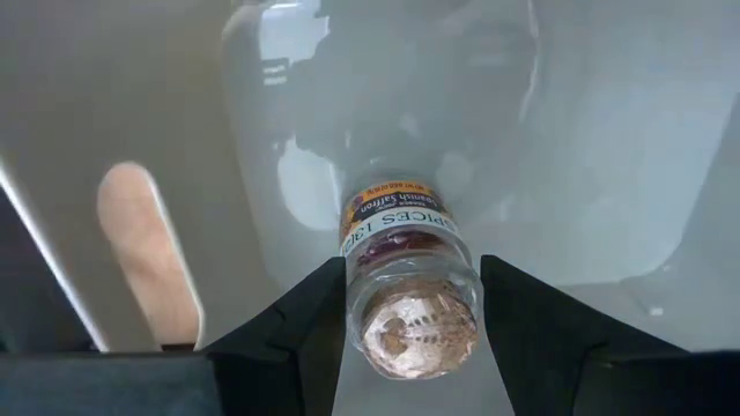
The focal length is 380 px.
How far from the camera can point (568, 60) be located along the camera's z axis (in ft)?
0.422

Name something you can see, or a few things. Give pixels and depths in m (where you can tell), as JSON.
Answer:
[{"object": "pale clear tray", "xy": [601, 139]}, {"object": "small round jar", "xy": [407, 303], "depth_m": 0.091}]

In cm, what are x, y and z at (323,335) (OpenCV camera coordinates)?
(-1.0, 2.5, 7.4)

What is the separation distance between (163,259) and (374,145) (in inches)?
4.18

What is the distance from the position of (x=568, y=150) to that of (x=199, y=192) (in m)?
0.146

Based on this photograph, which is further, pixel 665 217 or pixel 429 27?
pixel 665 217

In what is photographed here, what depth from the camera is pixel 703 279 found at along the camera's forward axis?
0.138 m

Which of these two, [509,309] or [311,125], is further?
[311,125]

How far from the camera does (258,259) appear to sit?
0.166 m

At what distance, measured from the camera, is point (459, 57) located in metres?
0.128

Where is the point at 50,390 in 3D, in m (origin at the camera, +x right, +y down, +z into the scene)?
(-0.031, 0.017, 0.035)

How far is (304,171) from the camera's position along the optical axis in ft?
0.483

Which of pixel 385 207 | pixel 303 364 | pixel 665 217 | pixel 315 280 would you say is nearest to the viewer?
pixel 303 364

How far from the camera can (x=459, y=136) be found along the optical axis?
14.2cm

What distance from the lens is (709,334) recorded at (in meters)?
0.131

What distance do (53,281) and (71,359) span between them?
0.175 m

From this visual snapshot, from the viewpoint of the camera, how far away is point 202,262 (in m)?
0.166

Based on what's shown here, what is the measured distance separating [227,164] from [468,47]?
0.323 ft
